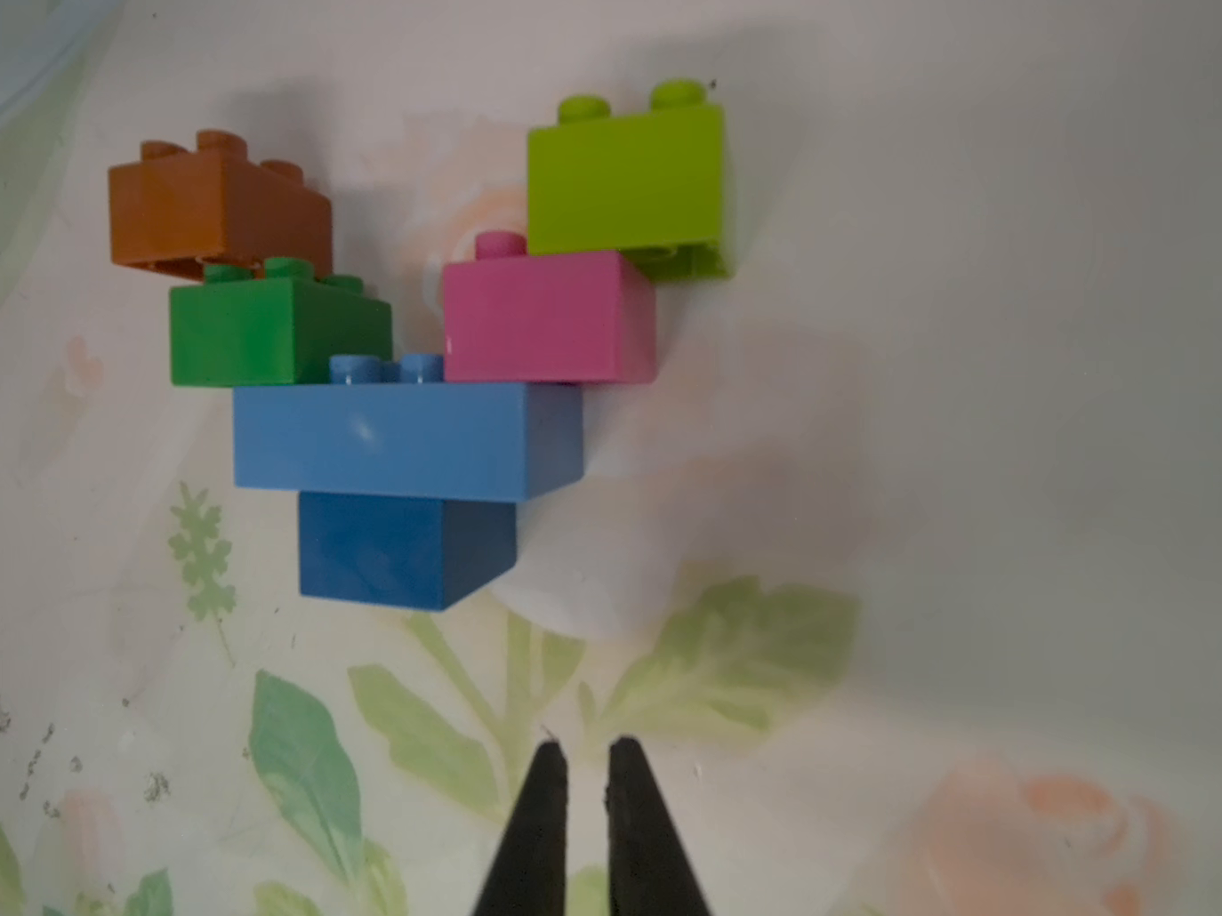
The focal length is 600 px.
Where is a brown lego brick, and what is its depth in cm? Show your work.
Position in the image: (206, 205)
Opposite edges: (218, 130), (221, 262)
Size in the image = sqrt((221 - 218)^2 + (262 - 130)^2) = 132 px
Physical size: about 2.8 cm
Depth = focal length * physical size / size in the image = 600 * 2.8 / 132 = 12.7 cm
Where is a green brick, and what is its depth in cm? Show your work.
Position in the image: (254, 332)
Opposite edges: (276, 259), (283, 383)
Size in the image = sqrt((283 - 276)^2 + (383 - 259)^2) = 124 px
Physical size: about 2.4 cm
Depth = focal length * physical size / size in the image = 600 * 2.4 / 124 = 11.6 cm
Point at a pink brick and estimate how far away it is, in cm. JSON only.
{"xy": [544, 317], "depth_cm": 10.5}
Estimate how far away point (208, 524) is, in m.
0.171
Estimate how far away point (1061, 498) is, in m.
0.110
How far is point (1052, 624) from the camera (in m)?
0.111
